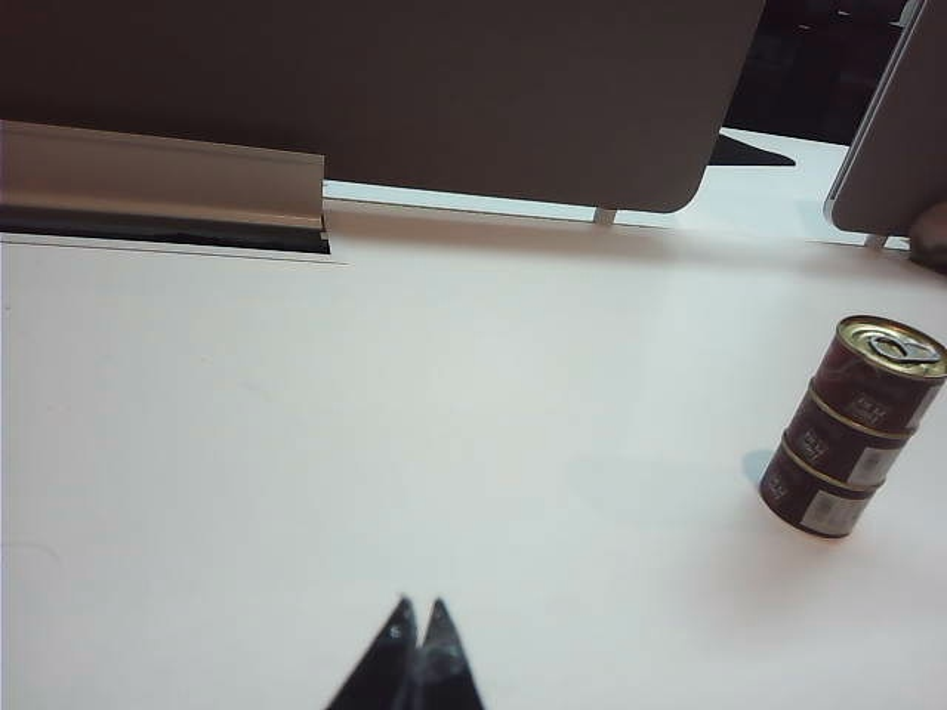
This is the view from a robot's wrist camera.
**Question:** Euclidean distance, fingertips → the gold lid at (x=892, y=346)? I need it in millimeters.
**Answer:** 319 millimeters.

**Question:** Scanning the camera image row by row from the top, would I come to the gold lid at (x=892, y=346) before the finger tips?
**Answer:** Yes.

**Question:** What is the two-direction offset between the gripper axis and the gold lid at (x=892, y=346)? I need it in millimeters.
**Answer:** Right by 207 millimeters / down by 77 millimeters.

